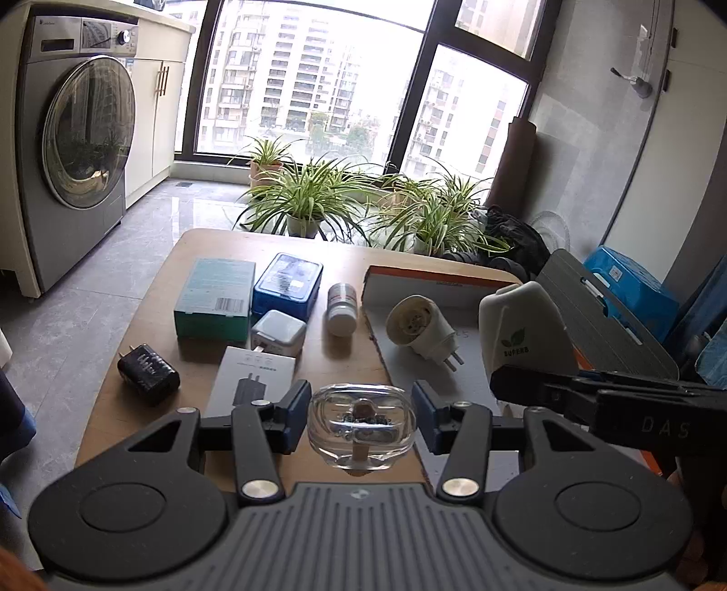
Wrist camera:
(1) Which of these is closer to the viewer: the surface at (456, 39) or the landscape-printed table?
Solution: I can't see the landscape-printed table here.
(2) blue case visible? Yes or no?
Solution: Yes.
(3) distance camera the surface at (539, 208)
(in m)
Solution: 1.580 m.
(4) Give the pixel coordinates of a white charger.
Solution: (277, 334)
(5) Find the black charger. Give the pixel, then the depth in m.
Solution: (148, 373), 0.218 m
